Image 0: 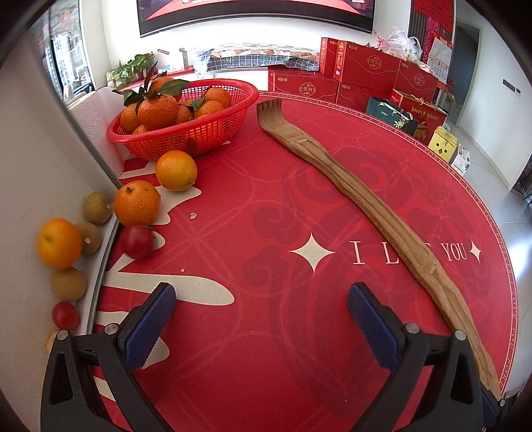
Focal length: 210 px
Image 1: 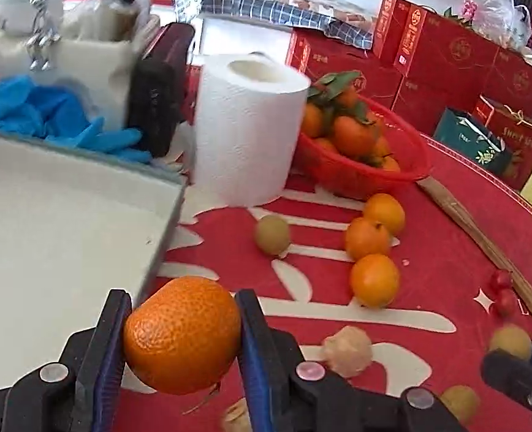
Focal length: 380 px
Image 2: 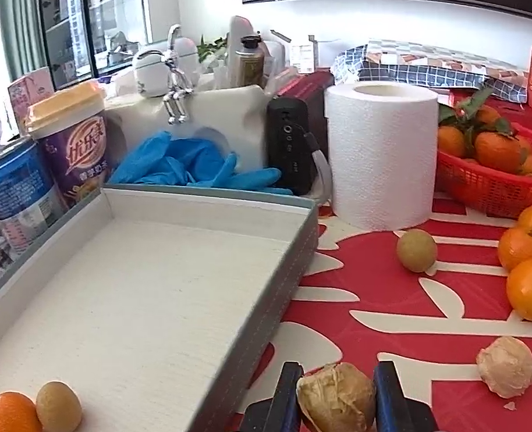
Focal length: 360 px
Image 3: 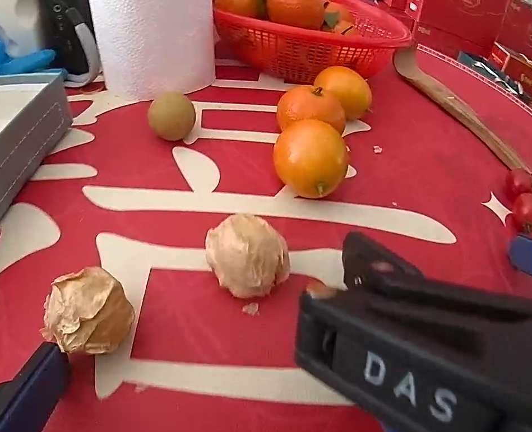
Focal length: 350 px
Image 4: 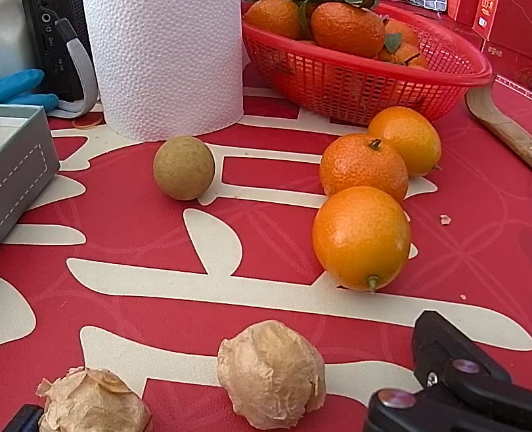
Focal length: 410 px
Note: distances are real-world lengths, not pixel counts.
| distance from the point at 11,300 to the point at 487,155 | 10.6 in |
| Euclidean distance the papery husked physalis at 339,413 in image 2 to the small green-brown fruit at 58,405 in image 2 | 5.3 in |
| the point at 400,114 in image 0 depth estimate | 30.4 in |
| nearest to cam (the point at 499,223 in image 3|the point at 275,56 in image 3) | the point at 499,223 in image 3 |
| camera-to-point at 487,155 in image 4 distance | 9.2 in |
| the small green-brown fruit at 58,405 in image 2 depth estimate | 5.2 in |
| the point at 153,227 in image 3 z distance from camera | 5.6 in |
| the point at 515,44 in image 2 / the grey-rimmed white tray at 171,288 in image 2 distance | 77.1 in |
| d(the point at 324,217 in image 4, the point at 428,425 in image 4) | 3.2 in |
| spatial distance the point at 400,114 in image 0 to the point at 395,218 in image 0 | 41.8 in |
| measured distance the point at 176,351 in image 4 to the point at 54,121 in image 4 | 7.0 in |
